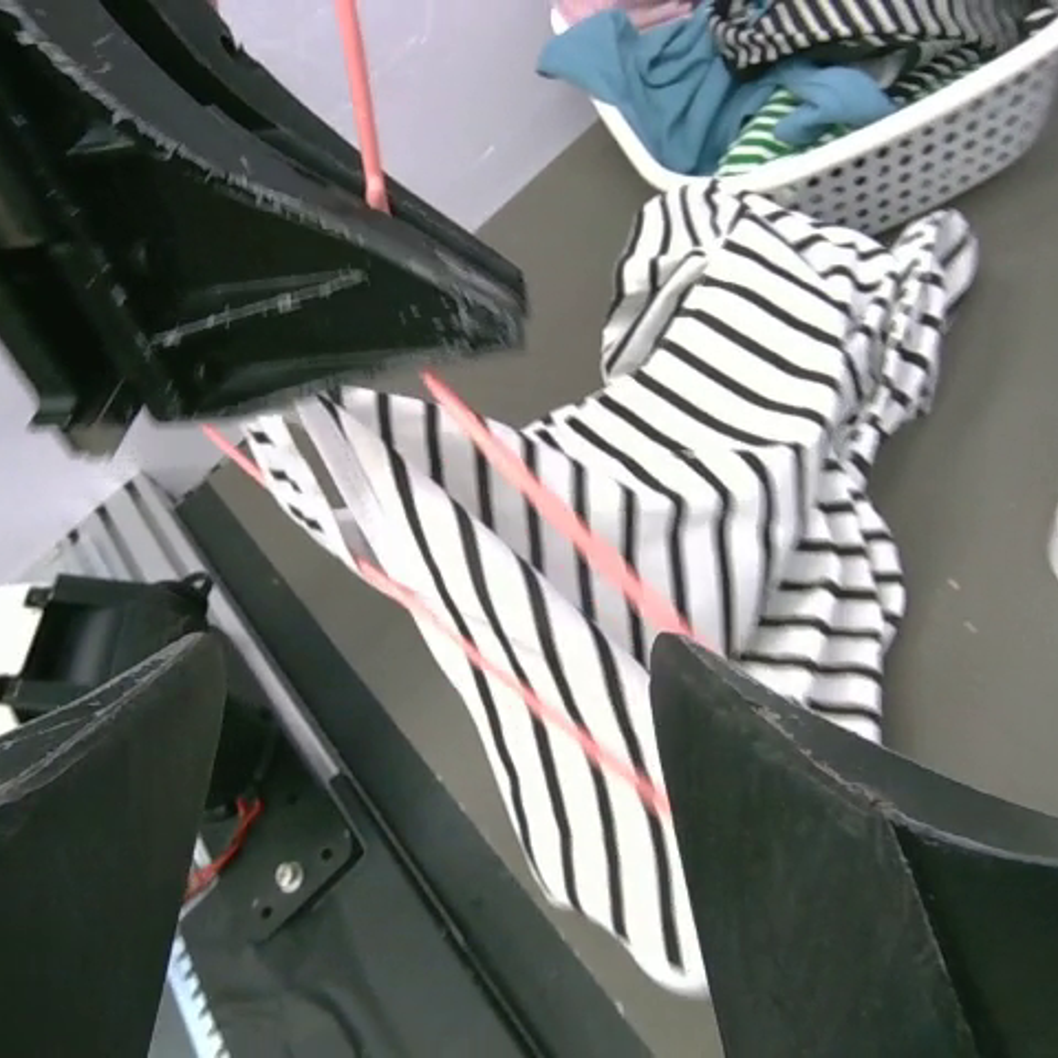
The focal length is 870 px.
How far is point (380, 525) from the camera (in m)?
0.29
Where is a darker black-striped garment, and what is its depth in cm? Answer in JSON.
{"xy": [799, 31], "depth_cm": 45.4}
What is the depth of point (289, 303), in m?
0.18
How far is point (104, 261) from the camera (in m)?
0.17
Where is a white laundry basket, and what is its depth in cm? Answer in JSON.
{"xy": [878, 177], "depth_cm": 44.0}
